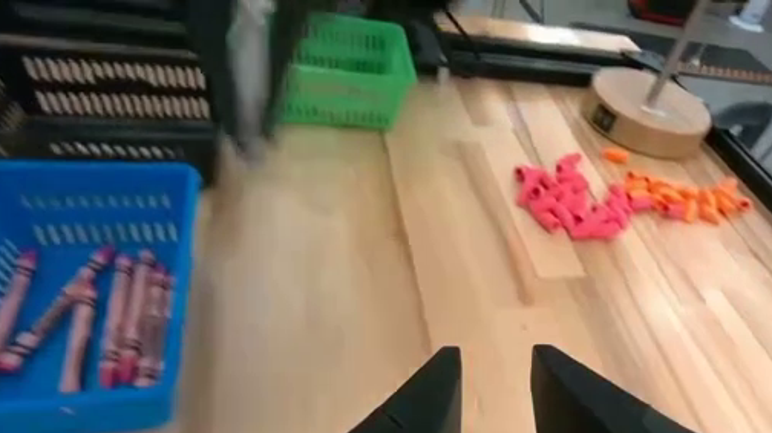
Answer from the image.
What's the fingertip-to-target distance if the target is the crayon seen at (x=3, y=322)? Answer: 287 millimeters
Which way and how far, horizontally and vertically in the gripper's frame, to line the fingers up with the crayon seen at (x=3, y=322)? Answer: left 247 millimeters, then down 56 millimeters
